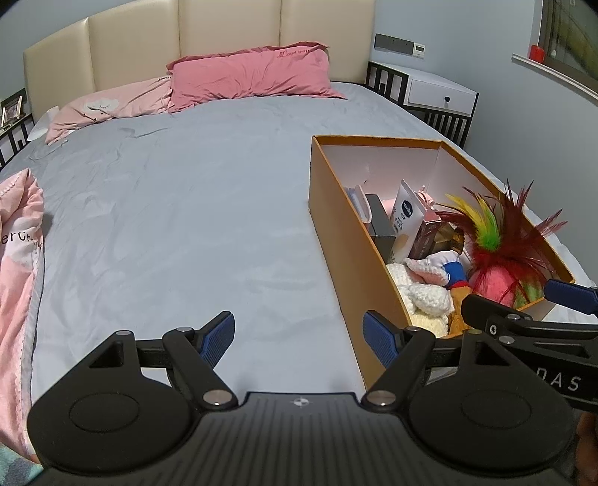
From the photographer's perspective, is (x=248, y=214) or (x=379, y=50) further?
(x=379, y=50)

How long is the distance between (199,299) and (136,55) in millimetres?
1283

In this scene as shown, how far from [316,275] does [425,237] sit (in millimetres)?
137

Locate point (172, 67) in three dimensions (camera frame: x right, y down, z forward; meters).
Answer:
(-0.581, -0.827, 0.957)

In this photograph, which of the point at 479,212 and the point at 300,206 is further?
the point at 300,206

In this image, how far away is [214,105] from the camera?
0.848 meters

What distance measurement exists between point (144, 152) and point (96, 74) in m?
0.880

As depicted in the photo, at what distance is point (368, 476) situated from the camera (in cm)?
3.7

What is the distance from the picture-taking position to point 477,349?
0.080m

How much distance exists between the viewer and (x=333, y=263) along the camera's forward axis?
12.43 inches

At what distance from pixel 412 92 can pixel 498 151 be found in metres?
0.631

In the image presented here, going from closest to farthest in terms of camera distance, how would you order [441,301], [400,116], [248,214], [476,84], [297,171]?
[441,301], [248,214], [297,171], [400,116], [476,84]

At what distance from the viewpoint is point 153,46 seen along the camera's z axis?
0.875m

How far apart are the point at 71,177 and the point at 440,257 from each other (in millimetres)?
801

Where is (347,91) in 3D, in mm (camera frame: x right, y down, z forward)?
(197, -708, 1076)

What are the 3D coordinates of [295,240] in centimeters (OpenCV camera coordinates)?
(-0.9, -1.6, 38.4)

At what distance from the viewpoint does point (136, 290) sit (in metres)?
0.307

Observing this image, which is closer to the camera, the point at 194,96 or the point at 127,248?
the point at 127,248

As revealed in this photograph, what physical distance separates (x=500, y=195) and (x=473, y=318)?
233 mm

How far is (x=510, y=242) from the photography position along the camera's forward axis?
0.832ft

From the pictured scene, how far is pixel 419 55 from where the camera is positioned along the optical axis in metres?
1.233

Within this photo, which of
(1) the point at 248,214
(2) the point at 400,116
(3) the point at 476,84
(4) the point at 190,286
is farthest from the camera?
(3) the point at 476,84

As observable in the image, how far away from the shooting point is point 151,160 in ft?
1.820
